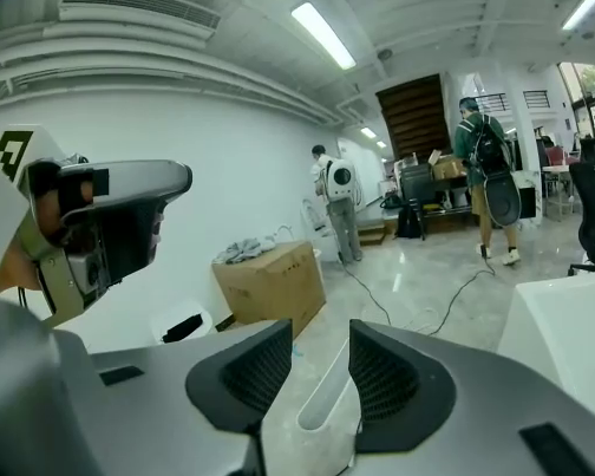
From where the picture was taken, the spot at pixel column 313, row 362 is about 101.4 cm away.
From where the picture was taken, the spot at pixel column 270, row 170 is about 234.2 cm away.
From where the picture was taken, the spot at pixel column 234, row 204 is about 189.4 cm away.
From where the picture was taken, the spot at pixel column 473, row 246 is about 154.7 cm away.
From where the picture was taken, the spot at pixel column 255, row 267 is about 119.7 cm away.
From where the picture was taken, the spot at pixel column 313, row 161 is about 312.3 cm away.
